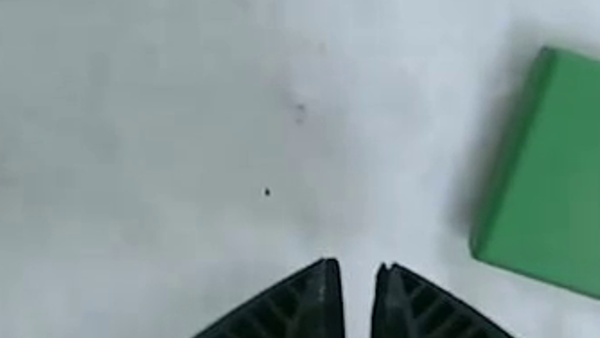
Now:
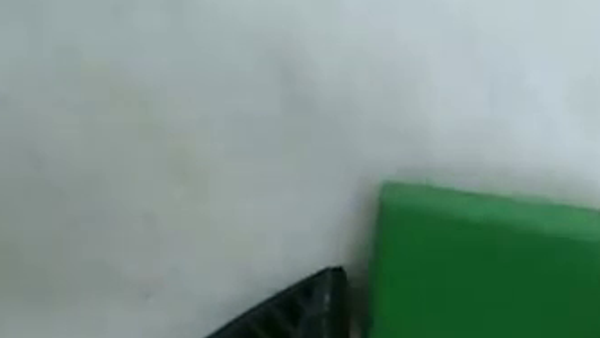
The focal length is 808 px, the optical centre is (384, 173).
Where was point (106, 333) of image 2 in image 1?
[249, 169]
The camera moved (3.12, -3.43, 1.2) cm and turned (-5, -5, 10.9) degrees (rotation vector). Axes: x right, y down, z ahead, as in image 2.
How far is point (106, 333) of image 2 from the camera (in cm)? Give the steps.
Match in image 1: (249, 169)
Lens distortion: small
Without the rotation = (249, 169) rotated by (5, 5, -10.9) degrees = (315, 118)
Parallax in y = 118 - 333 = -215 px
Pixels from centre = 118 - 173 = -55 px
Depth = (focal length * move down - pixels from centre * move ahead) / parallax = (808 * (-3.43) - (-55) * 1.2) / (-215) = (-2771.44 - (-66)) / (-215) = -2705.44 / (-215) = 12.6 cm
